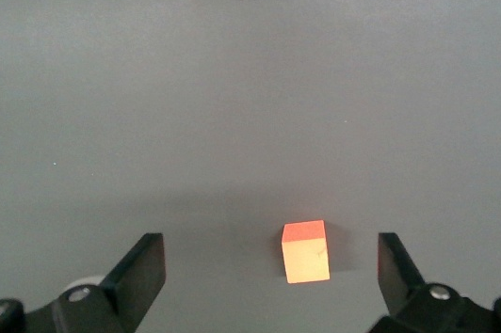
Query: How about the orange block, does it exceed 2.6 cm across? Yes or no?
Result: yes
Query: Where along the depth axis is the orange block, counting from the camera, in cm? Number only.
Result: 50.9
